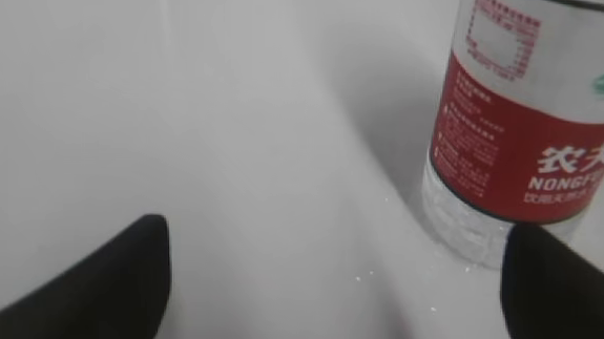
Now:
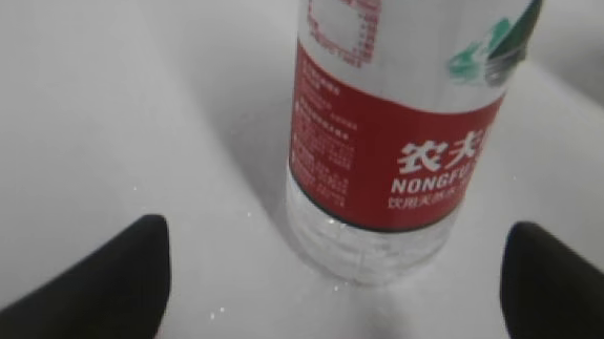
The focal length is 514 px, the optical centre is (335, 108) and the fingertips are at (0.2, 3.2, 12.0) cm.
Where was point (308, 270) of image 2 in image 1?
[440, 250]
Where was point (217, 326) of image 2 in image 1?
[362, 287]
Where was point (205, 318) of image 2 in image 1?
[352, 279]
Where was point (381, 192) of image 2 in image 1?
[519, 187]
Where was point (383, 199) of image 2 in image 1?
[520, 194]
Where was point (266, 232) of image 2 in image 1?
[401, 215]
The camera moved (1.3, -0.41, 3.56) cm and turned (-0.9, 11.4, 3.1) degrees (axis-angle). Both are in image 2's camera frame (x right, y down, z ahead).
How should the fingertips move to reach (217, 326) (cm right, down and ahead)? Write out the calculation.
In image 1: (362, 287)
Lens distortion: small
With the camera's turn undone = (362, 287) rotated by (0.9, -11.4, -3.1) degrees = (269, 280)
Shift in x = 269 - 217 = 52 px
Pixels from centre = 269 - 335 = -66 px
Depth = (focal length * move right - pixels from centre * move ahead) / shift = (514 * 1.3 - (-66) * 3.56) / 52 = (668.2 - (-234.96)) / 52 = 903.16 / 52 = 17.4 cm
Right of the camera = (x - centre x) * depth / focal length = (217 - 335) * 17.4 / 514 = -4.0 cm
Down from the camera = (y - centre y) * depth / focal length = (326 - 108) * 17.4 / 514 = 7.4 cm
Offset = (right, down, depth) - fingertips = (-4.0, 7.4, 17.4) - (0.2, 3.2, 12.0) = (-4.2, 4.2, 5.4) cm
Between the fingers? no
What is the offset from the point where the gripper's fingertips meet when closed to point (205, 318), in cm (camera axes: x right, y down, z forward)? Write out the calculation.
In image 1: (352, 279)
Lens distortion: small
With the camera's turn undone = (352, 279) rotated by (0.9, -11.4, -3.1) degrees = (258, 274)
Shift in x = 258 - 205 = 53 px
Pixels from centre = 258 - 335 = -77 px
Depth = (focal length * move right - pixels from centre * move ahead) / shift = (514 * 1.3 - (-77) * 3.56) / 53 = (668.2 - (-274.12)) / 53 = 942.32 / 53 = 17.8 cm
Right of the camera = (x - centre x) * depth / focal length = (205 - 335) * 17.8 / 514 = -4.5 cm
Down from the camera = (y - centre y) * depth / focal length = (318 - 108) * 17.8 / 514 = 7.3 cm
Offset = (right, down, depth) - fingertips = (-4.5, 7.3, 17.8) - (0.2, 3.2, 12.0) = (-4.7, 4.1, 5.8) cm
Between the fingers? no
